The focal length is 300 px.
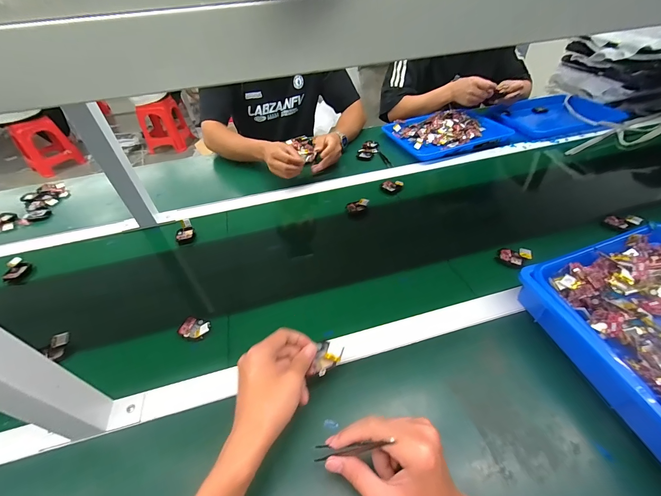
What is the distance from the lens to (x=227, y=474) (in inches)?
10.27

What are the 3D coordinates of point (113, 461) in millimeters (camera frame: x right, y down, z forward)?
(-304, 300, 415)

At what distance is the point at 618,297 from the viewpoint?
1.352ft

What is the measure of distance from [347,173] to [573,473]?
2.477 feet

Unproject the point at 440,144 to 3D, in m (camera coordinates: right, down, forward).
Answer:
(0.322, -0.303, 0.869)

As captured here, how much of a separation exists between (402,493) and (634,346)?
340mm

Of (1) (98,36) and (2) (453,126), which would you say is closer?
(1) (98,36)

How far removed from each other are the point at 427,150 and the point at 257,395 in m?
0.782

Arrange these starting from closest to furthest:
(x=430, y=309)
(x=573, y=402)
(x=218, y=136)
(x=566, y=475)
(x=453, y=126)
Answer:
(x=566, y=475) < (x=573, y=402) < (x=430, y=309) < (x=218, y=136) < (x=453, y=126)

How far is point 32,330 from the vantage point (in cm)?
55.7

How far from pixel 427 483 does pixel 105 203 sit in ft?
3.041

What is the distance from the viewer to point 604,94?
3.080ft

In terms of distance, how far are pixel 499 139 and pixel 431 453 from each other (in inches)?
34.31

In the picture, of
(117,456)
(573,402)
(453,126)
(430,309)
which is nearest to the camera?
(573,402)

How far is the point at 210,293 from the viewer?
890 millimetres

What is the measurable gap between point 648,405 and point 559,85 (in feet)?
3.813

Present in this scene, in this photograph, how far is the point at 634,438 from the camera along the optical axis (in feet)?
1.124

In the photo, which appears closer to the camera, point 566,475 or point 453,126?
point 566,475

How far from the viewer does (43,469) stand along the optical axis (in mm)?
362

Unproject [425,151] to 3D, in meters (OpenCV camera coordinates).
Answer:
(0.271, -0.276, 0.845)

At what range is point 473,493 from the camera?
0.314 metres

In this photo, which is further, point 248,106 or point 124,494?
point 248,106

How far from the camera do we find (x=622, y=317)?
382 mm
